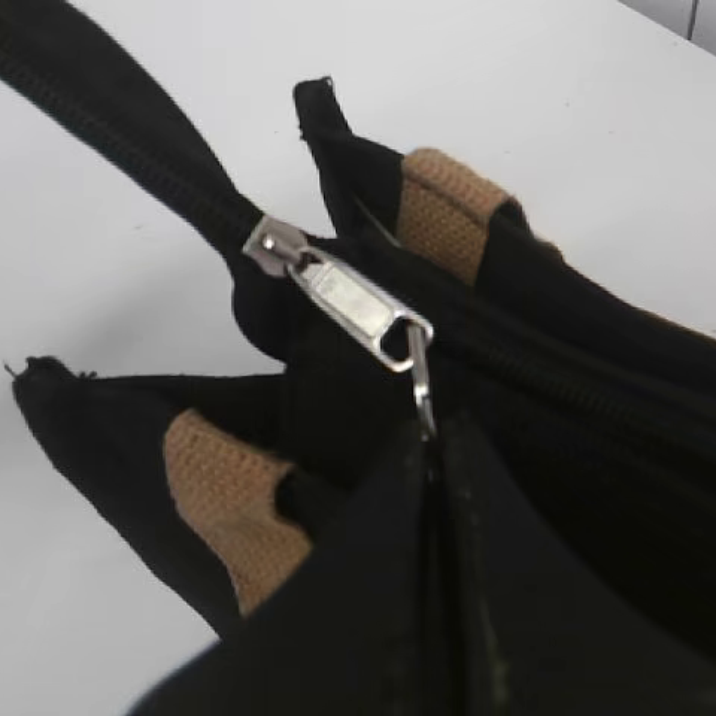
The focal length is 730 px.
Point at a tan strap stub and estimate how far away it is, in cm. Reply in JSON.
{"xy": [446, 208], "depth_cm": 18.5}
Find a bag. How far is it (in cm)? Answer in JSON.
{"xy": [509, 492], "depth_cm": 9.4}
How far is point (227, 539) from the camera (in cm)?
15.8
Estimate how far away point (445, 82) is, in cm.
42.2
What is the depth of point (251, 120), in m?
0.426
